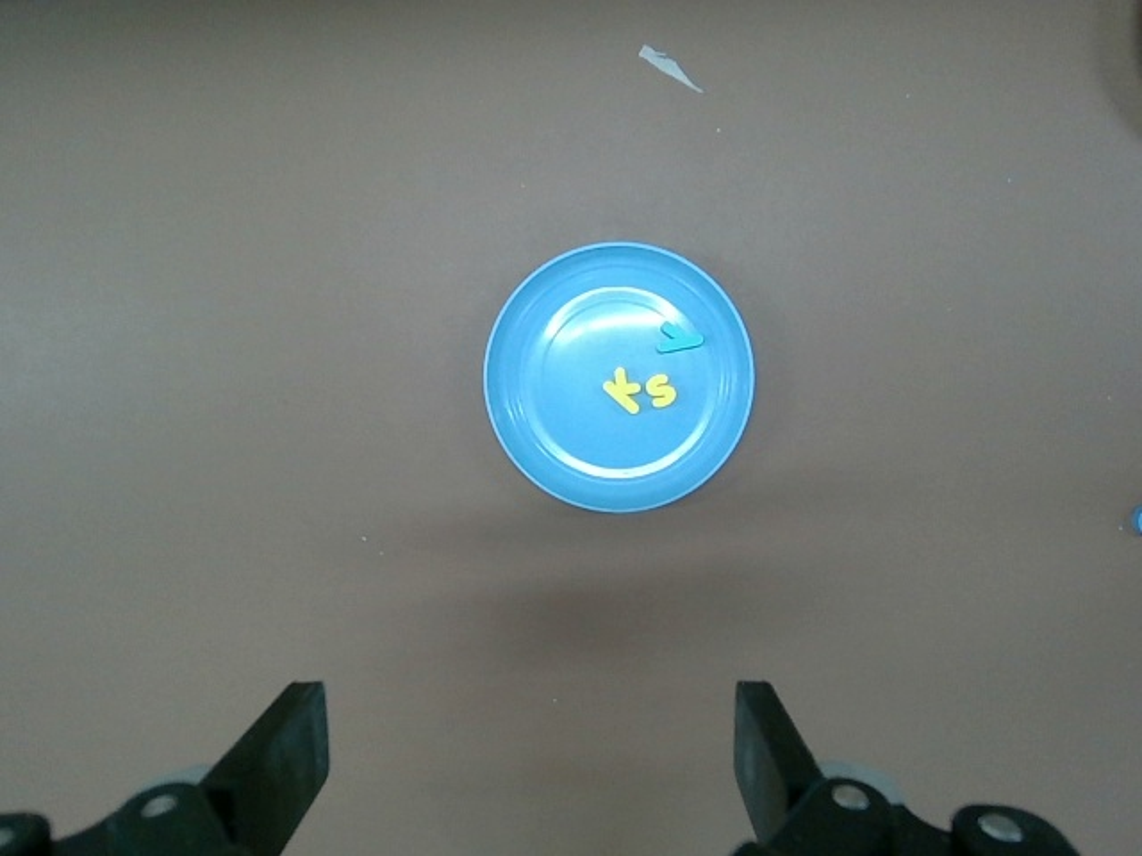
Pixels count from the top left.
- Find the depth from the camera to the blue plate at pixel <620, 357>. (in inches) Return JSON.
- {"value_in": 20.5}
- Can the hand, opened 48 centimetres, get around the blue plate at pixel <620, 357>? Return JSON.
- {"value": true}
